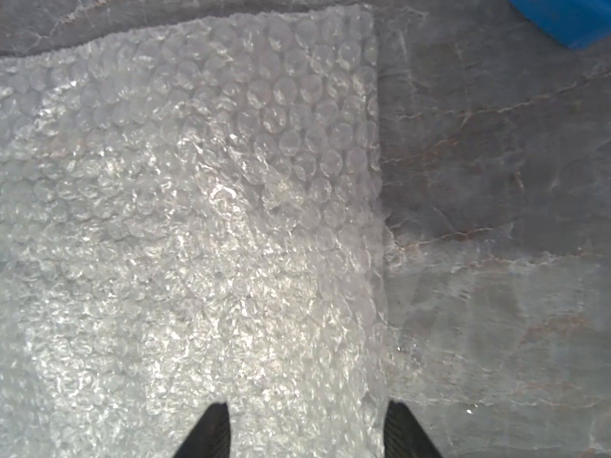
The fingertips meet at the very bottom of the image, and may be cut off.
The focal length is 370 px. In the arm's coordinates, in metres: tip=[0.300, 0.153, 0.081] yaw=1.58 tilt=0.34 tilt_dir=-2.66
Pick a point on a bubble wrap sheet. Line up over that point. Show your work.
Bubble wrap sheet: pixel (82, 236)
Going straight down, the gripper lands at: (330, 314)
Gap right in the image ~ -0.121 m
Gap up in the image ~ 0.029 m
Image right, in the arm's axes = (cos(yaw), sin(yaw)) = (cos(1.58), sin(1.58)) = (-0.009, 1.000)
Image up, in the arm's axes = (-sin(yaw), cos(yaw)) = (-1.000, -0.009)
Move = gap right * image right + gap up * image up = -0.121 * (-0.009, 1.000) + 0.029 * (-1.000, -0.009) = (-0.028, -0.121) m
New position = tip + move = (0.300, 0.153) + (-0.028, -0.121) = (0.272, 0.032) m
Length of the move = sqrt((-0.028)**2 + (-0.121)**2) = 0.124 m
Lined up before the move (within 0.02 m)? 0.124 >= 0.02, so no
